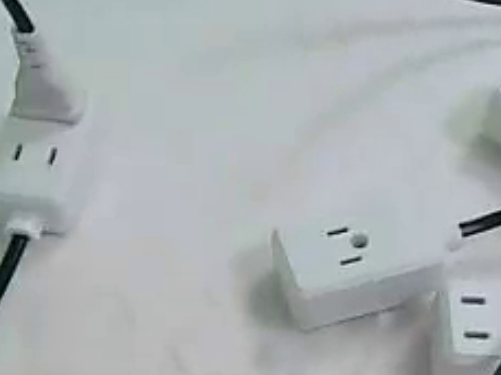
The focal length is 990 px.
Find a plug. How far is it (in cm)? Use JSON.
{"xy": [352, 262], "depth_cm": 30.6}
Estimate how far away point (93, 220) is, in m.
0.343
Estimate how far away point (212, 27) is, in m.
0.389
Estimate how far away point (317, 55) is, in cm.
37.7
